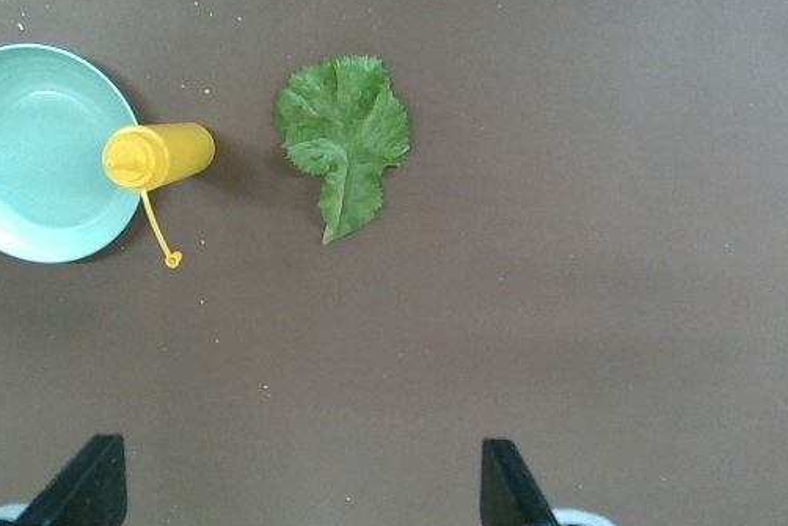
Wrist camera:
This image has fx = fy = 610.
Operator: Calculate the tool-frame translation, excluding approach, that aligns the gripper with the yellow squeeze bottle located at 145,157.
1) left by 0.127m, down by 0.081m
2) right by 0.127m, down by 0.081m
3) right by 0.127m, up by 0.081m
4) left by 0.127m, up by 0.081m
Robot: 4
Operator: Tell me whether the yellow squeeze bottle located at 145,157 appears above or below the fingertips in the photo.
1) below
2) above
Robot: 2
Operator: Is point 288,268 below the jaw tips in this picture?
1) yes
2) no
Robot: 2
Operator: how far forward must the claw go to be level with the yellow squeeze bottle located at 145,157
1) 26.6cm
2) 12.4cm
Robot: 1
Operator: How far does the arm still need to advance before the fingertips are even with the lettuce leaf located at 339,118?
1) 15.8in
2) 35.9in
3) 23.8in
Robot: 1
